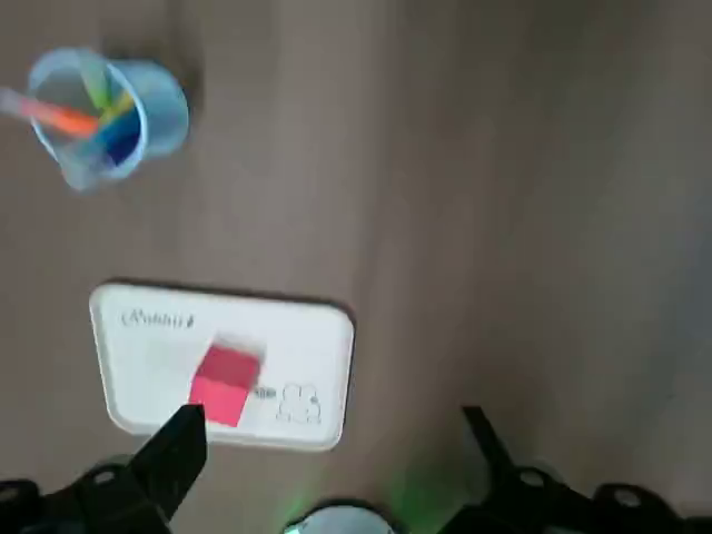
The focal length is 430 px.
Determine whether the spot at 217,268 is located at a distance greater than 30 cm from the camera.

yes

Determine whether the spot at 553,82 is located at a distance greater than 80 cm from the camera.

no

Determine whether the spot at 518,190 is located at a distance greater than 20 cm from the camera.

yes

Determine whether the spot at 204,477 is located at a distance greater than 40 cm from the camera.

yes

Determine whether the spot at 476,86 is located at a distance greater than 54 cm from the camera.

no

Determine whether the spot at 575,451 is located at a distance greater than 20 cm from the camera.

yes

